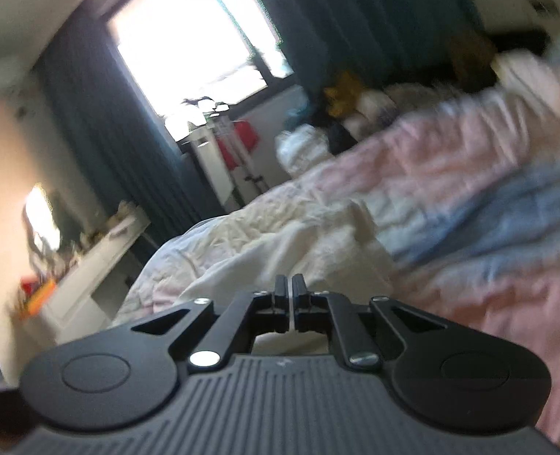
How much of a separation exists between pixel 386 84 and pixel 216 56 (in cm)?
116.6

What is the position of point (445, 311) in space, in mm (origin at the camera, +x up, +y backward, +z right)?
(-89, -237, 171)

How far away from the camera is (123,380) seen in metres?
0.045

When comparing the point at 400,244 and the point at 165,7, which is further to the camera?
the point at 165,7

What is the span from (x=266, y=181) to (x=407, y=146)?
1.160 metres

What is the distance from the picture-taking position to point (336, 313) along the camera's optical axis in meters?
0.082

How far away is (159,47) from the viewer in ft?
5.124

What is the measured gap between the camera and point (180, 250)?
0.743 meters

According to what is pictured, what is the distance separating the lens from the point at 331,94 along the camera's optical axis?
4.026 feet

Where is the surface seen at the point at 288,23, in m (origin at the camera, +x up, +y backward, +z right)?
(1.145, -1.224, 0.040)

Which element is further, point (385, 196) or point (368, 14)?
point (368, 14)

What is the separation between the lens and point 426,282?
0.283m

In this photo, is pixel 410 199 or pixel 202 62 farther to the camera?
pixel 202 62

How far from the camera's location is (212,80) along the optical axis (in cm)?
169.5

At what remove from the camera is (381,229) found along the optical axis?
1.359 ft

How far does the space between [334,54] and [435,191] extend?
130.5 cm

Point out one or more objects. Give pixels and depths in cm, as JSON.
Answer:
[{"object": "garment", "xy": [281, 252], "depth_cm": 31.4}]

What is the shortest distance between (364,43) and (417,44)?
347 millimetres
